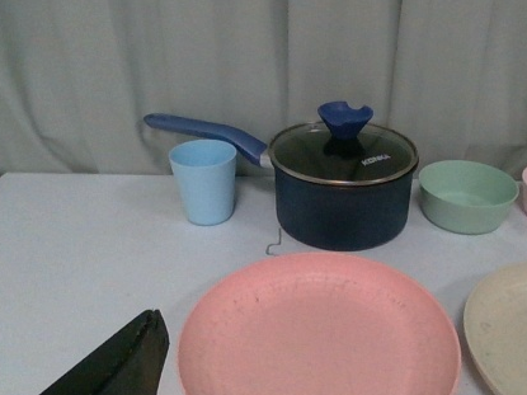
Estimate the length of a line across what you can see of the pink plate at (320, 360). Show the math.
Physical span ~ 22.2 cm
Edges: (178, 361), (460, 361)
Span in pixels = 460 - 178 = 282 px
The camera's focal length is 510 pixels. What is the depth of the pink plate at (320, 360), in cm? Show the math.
Depth = focal length * physical span / span in pixels = 510 * 22.2 / 282 = 40.1 cm
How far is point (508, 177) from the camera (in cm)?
63.6
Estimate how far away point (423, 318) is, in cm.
46.1
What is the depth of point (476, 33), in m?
0.576
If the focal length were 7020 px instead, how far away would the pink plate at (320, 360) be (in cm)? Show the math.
Depth = focal length * physical span / span in pixels = 7020 * 22.2 / 282 = 552.6 cm
